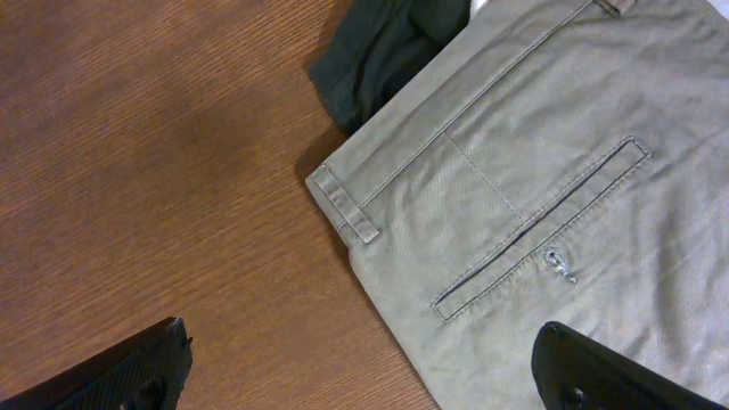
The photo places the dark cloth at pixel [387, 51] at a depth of 9 inches.
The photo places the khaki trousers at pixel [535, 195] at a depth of 8 inches.
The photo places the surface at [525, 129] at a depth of 8 inches.
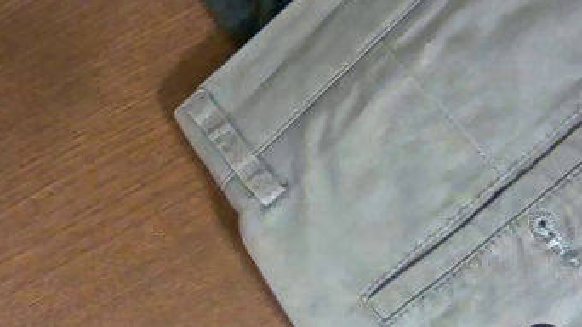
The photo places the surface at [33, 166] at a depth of 9 inches.
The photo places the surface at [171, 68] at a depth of 9 inches.
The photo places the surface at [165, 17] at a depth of 9 inches.
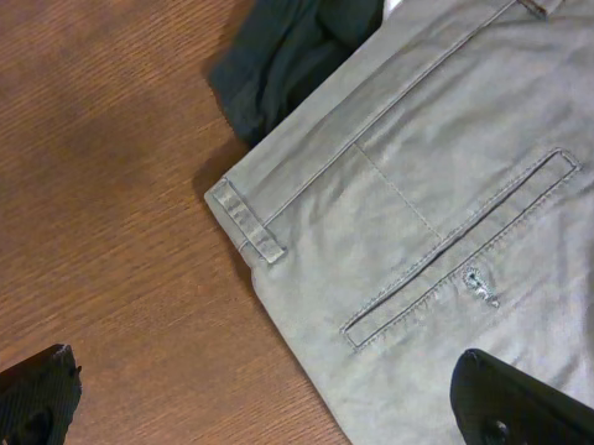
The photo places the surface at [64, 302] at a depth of 9 inches.
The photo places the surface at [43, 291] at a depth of 9 inches.
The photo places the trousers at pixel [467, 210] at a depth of 8 inches.
